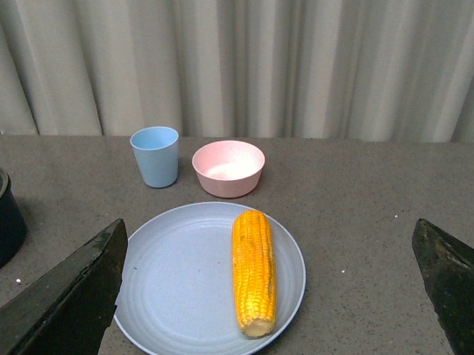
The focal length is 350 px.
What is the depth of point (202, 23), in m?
0.63
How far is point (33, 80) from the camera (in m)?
0.70
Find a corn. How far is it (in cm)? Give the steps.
Location: (253, 269)
Opposite edges: (232, 274), (275, 272)
Size in the image = √((275 - 232)² + (274 - 272)²) = 43 px
Physical size ≈ 4.8 cm
Depth = focal length × physical size / size in the image = 350 × 4.8 / 43 = 39.1 cm
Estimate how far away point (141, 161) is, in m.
0.55
